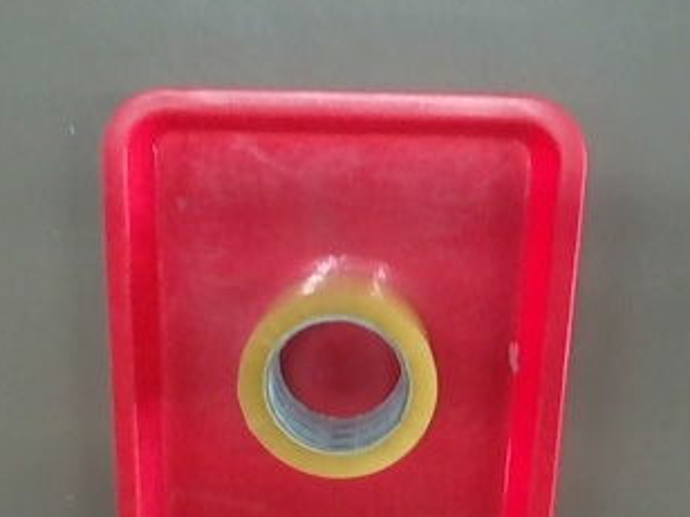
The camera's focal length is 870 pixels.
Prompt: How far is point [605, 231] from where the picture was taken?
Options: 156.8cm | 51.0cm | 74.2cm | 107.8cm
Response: 51.0cm

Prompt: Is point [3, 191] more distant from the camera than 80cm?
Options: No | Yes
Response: No

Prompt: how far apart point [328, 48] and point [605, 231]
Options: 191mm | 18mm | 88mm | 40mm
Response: 191mm

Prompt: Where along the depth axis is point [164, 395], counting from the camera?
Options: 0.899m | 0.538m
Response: 0.538m

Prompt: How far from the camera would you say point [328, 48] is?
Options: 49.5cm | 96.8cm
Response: 49.5cm

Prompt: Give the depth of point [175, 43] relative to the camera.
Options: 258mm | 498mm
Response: 498mm

